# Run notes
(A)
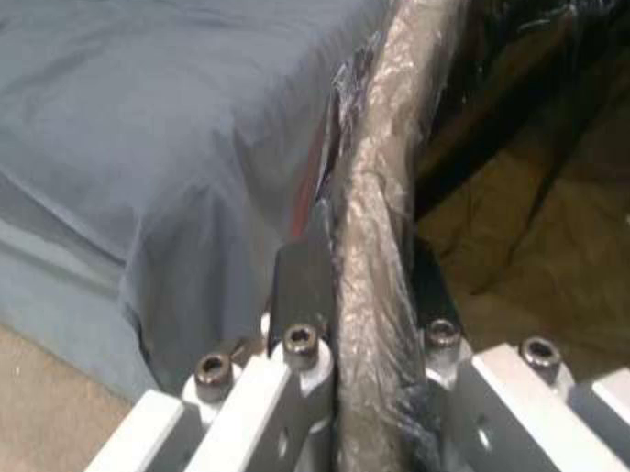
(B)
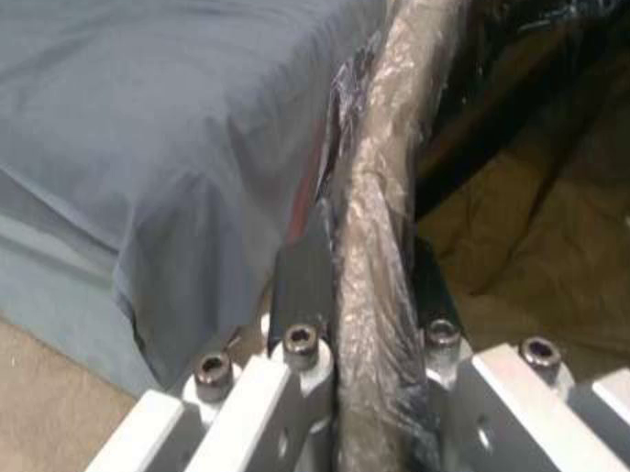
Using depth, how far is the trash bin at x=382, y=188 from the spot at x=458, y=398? 3.8 cm.
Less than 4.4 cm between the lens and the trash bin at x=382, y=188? Nope.
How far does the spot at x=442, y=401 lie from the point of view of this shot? 10.0 cm.
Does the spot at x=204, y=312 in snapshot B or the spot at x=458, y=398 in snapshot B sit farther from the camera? The spot at x=204, y=312 in snapshot B.
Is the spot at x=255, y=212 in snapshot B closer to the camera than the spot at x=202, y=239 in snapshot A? Nope.
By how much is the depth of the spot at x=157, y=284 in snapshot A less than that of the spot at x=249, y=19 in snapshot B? 24.9 cm.
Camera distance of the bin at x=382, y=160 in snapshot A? 10.9 cm.
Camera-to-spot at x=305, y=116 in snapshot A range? 60.9 cm.
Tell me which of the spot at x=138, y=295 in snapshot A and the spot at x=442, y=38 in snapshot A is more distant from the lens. The spot at x=138, y=295 in snapshot A.
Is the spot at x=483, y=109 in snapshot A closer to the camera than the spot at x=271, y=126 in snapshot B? Yep.
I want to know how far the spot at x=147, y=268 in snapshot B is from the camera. 39.6 cm.
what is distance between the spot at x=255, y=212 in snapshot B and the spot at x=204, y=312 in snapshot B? 10.6 cm.
